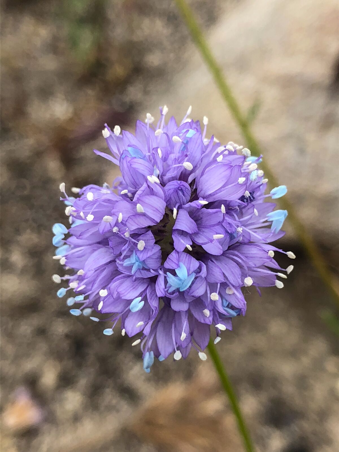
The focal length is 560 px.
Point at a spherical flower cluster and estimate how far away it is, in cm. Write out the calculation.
Position in the image: (170, 238)
Endpoints: (110, 334), (219, 142)
Size in pixels = sqrt((219 - 110)^2 + (334 - 142)^2) = 221 px
Actual size ≈ 2.6 cm
Distance from the camera = focal length * actual size / size in pixels = 560 * 2.6 / 221 = 6.6 cm
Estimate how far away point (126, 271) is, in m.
0.065
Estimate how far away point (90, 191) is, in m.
0.068
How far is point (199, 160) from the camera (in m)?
0.068
